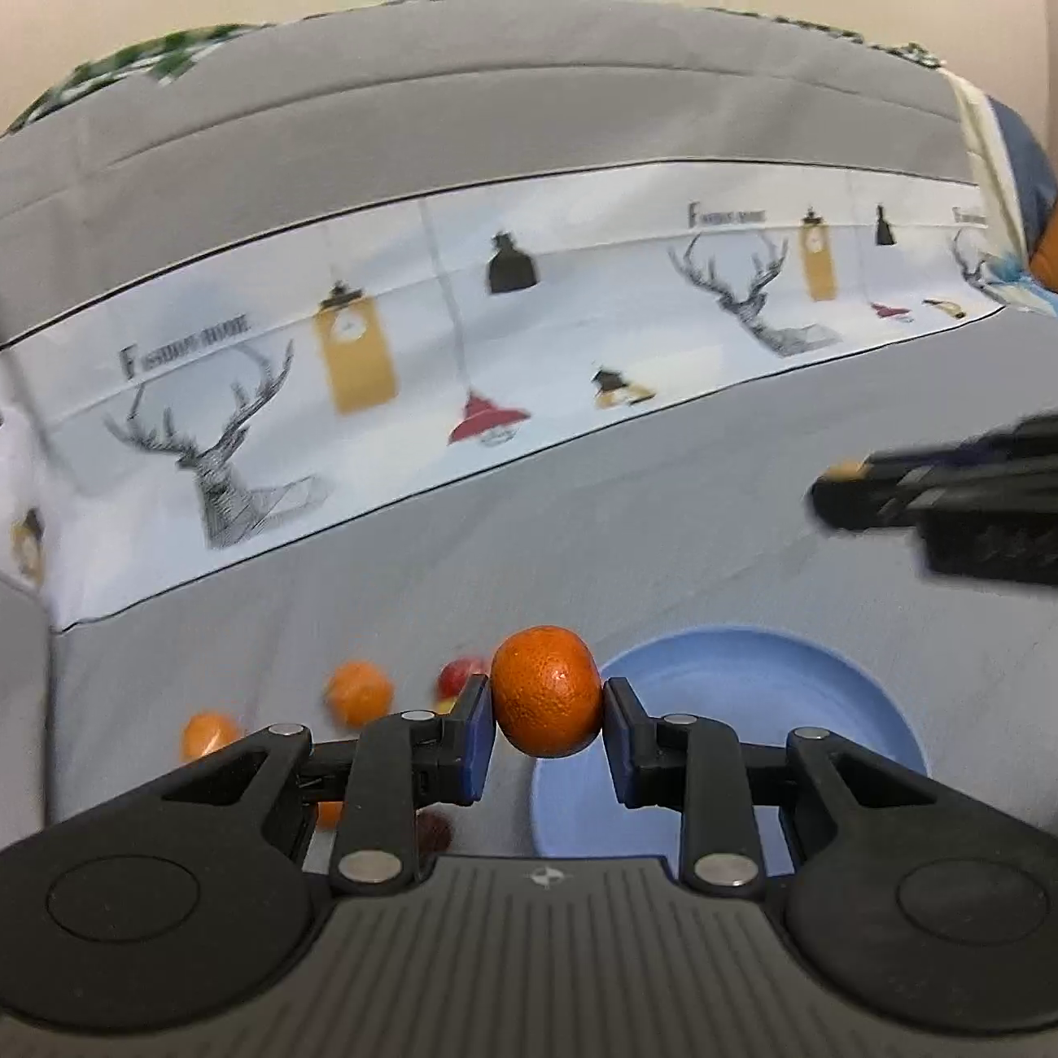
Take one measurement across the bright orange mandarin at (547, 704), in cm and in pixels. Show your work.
Real span: about 3.3 cm
Edge pixels: (540, 627), (553, 756)
Apparent span = sqrt((553 - 540)^2 + (756 - 627)^2) = 130 px
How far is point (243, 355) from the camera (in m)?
0.490
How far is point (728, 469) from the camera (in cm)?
48.4
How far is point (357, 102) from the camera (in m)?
0.435
